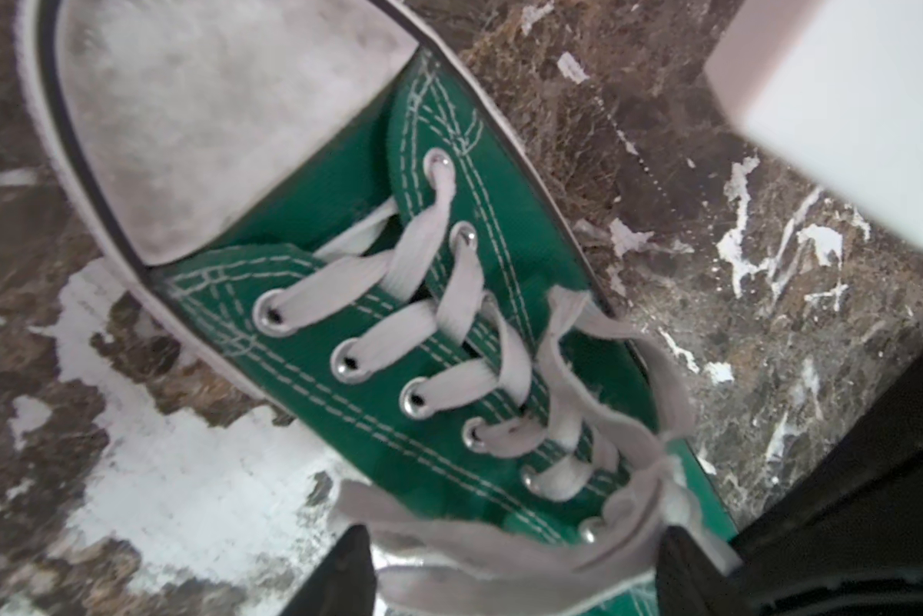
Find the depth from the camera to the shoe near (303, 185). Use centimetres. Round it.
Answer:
11 cm
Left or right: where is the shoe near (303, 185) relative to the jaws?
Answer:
left
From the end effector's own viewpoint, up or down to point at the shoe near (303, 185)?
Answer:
up
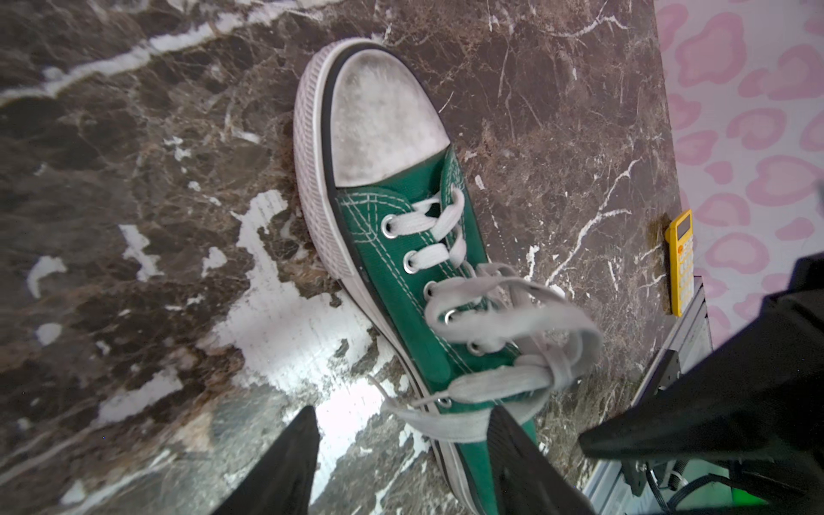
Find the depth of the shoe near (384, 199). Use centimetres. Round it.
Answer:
12 cm
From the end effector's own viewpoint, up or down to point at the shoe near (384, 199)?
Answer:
up
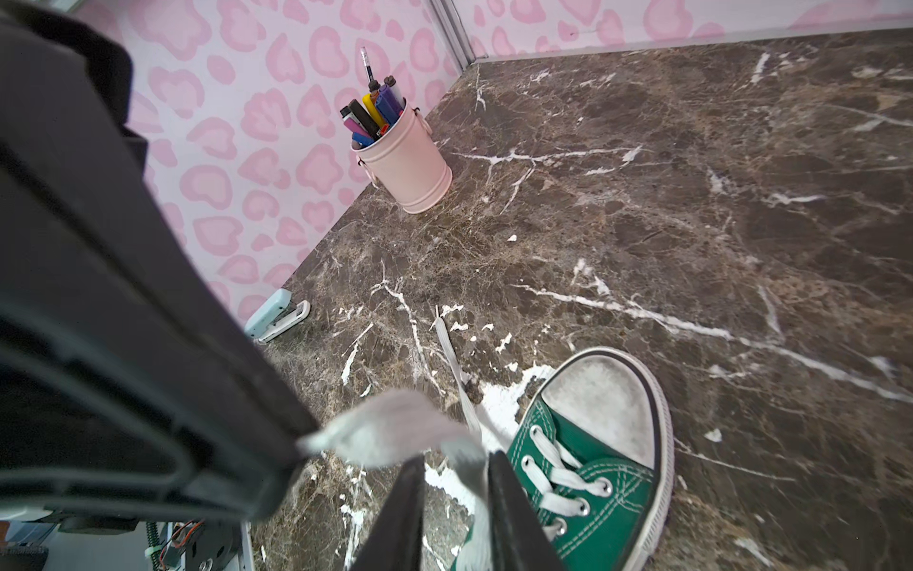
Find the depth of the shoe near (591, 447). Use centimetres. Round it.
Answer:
19 cm
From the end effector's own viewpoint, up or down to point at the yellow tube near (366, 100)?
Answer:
up
